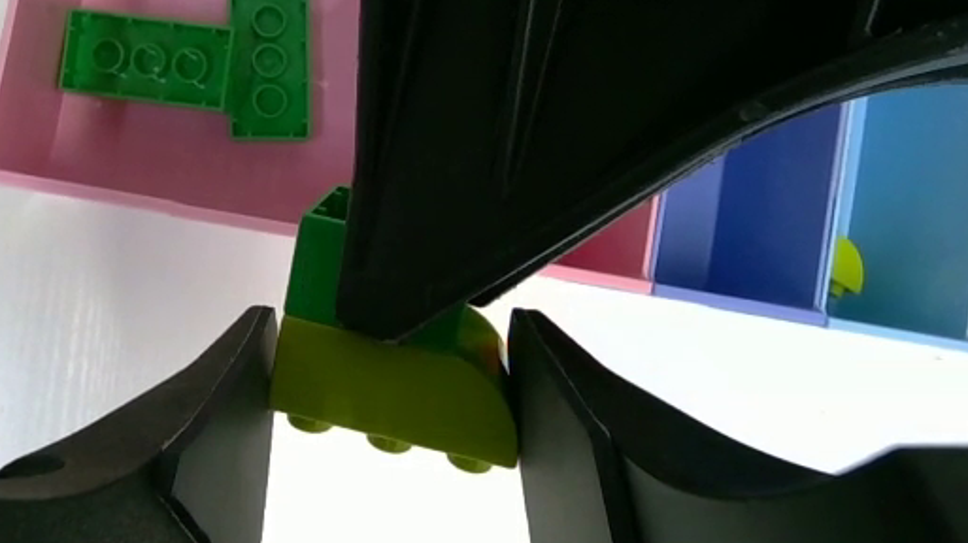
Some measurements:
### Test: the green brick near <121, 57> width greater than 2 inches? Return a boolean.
False

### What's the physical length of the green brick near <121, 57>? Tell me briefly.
Somewhere around 2.3 inches.

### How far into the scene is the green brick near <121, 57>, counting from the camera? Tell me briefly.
About 10.9 inches from the camera.

